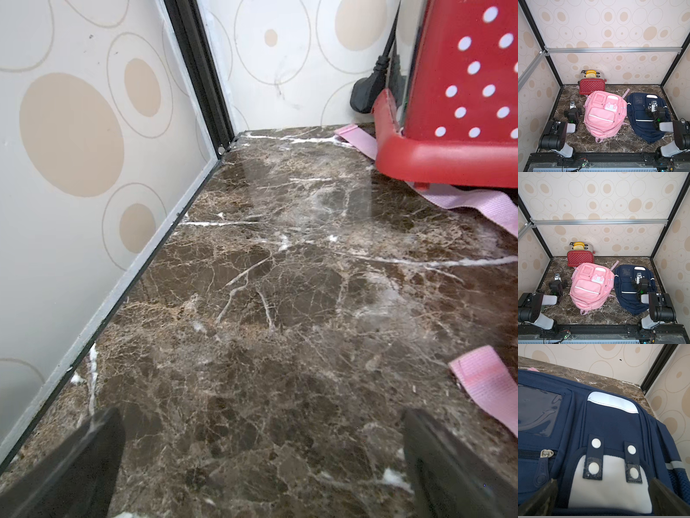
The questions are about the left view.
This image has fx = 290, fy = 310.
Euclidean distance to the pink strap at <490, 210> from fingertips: 0.214 meters
